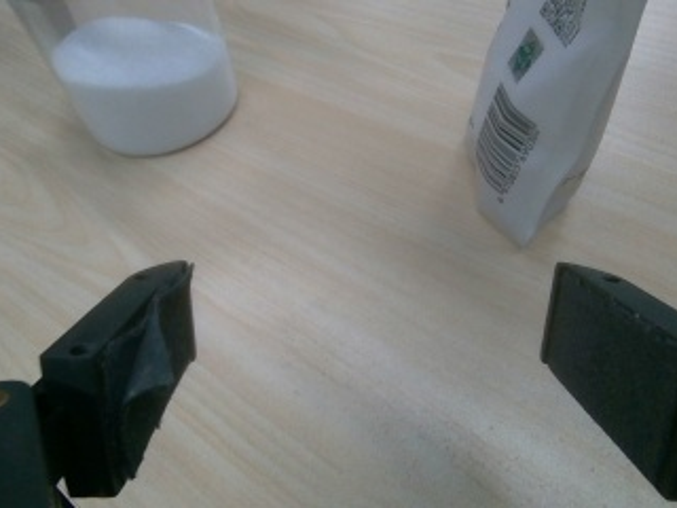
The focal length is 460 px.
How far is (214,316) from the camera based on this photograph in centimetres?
16.9

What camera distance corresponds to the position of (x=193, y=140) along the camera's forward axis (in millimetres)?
220

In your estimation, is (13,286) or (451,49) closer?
(13,286)

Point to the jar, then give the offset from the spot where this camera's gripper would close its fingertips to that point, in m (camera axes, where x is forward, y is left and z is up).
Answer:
(147, 81), offset (0.078, 0.086, 0.079)

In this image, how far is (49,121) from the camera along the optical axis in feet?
0.81

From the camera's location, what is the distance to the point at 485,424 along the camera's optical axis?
0.14m

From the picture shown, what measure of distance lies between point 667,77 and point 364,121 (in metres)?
0.15

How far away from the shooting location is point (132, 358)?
69 millimetres

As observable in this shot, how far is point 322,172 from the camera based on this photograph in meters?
0.21

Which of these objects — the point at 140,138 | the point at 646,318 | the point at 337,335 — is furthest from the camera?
the point at 140,138

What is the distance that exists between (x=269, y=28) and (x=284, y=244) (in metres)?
0.17

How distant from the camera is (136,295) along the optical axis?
0.08m

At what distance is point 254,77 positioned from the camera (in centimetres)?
25.7

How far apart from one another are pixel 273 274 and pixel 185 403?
56mm

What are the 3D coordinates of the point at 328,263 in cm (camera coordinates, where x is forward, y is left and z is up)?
(18.0, 0.4, -0.4)

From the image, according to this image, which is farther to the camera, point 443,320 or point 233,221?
point 233,221

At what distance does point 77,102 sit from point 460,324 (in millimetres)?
191

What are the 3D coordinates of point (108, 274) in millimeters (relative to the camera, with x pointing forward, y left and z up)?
(183, 93, -8)
